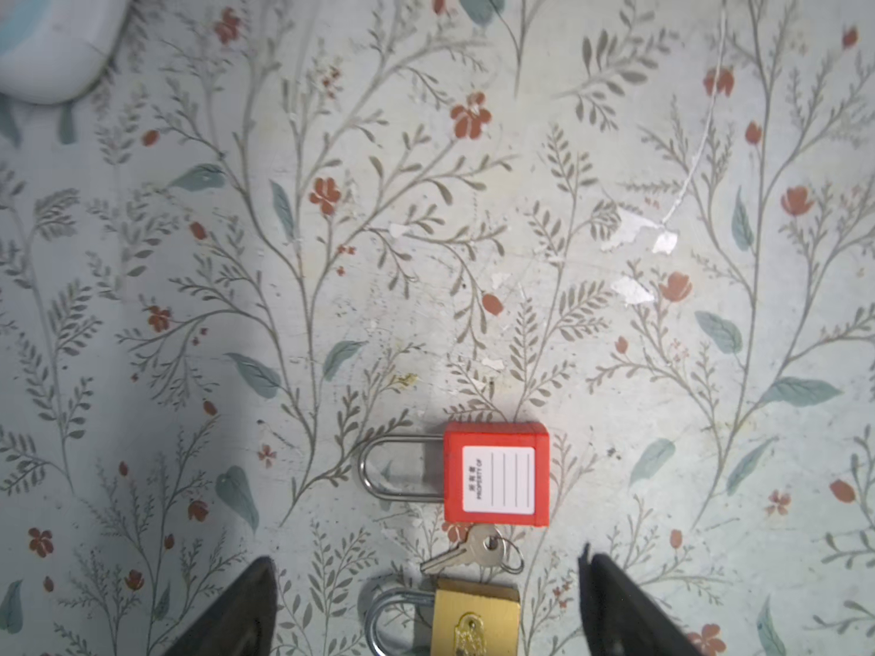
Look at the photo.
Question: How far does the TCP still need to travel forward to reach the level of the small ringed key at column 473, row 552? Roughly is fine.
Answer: 7 cm.

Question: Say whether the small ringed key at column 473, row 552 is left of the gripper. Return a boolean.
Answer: False

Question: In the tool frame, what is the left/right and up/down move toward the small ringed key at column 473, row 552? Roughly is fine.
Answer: Right: 2 cm / down: 8 cm.

